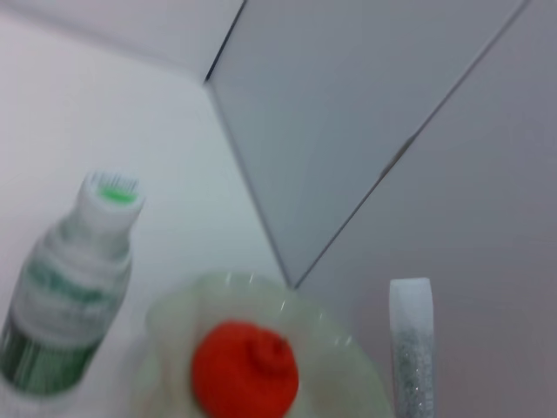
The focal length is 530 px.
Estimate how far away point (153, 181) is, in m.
0.603
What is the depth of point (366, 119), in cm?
50.8
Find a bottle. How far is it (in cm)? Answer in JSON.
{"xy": [74, 276], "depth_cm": 28.8}
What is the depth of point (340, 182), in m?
0.531
